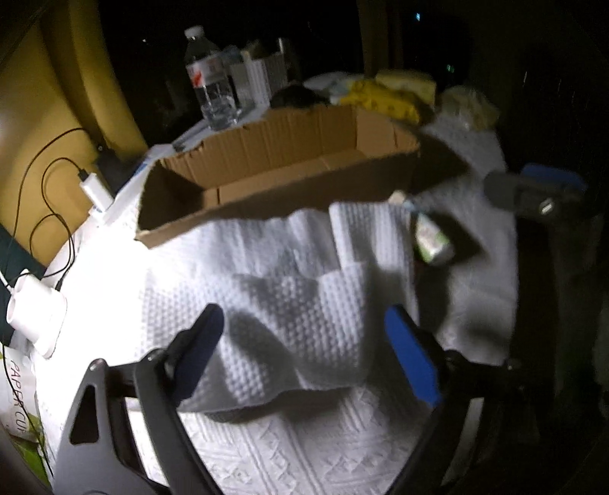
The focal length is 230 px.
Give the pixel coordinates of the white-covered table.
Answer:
(305, 449)

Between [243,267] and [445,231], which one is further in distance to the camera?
[445,231]

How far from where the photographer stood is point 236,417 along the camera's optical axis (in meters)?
0.129

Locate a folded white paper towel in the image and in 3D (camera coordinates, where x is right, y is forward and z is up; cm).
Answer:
[289,305], at (-0.7, 12.1, -3.2)

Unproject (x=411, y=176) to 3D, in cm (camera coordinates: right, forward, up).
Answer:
(10.8, 20.7, 6.8)

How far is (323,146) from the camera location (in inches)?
11.15

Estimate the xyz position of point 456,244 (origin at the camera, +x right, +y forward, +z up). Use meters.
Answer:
(0.153, 0.195, 0.001)

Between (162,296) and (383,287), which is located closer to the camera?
(162,296)

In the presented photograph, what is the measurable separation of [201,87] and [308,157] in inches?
10.10

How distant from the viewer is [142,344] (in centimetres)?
9.3

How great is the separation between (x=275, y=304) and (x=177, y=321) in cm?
5.5

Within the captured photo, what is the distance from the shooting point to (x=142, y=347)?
0.092 m

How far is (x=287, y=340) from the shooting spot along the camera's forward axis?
0.364 feet

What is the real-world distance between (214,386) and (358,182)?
0.179 metres

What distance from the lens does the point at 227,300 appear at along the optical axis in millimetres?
116

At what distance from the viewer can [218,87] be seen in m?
0.336

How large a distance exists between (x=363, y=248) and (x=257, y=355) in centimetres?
9.6

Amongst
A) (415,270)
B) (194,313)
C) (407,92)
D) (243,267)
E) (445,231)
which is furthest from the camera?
(407,92)

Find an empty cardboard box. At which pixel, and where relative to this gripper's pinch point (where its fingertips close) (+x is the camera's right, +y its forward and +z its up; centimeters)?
(289, 137), offset (-1.5, 13.3, 16.6)

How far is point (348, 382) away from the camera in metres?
0.116
